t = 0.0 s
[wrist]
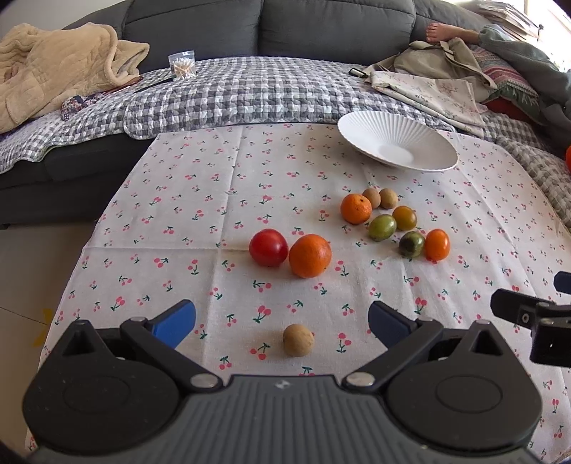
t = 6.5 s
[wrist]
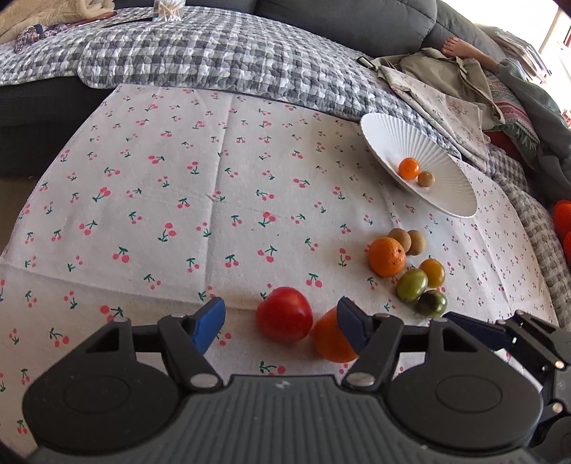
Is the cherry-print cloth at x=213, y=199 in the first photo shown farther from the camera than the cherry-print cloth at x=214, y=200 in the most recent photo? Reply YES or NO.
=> YES
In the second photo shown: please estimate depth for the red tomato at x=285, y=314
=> Roughly 163 millimetres
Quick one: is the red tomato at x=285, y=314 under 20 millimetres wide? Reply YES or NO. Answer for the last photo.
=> NO
